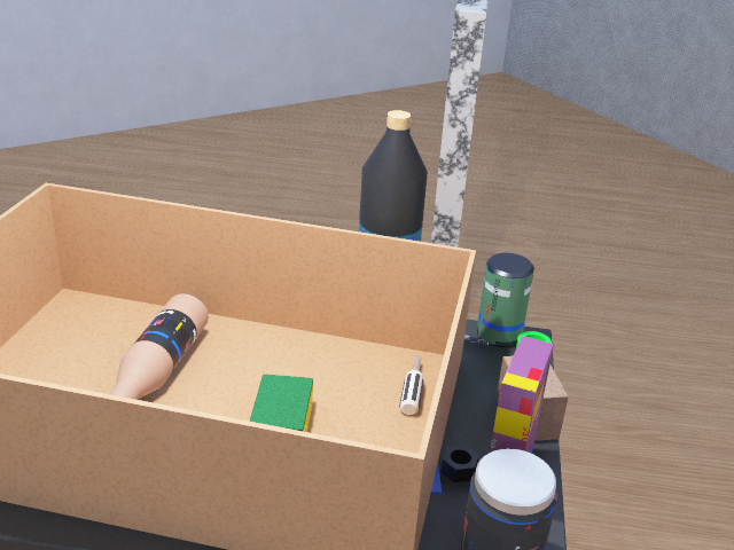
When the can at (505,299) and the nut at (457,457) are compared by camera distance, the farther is the can.
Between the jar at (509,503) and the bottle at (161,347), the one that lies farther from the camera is the bottle.
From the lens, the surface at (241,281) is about 1.187m away.
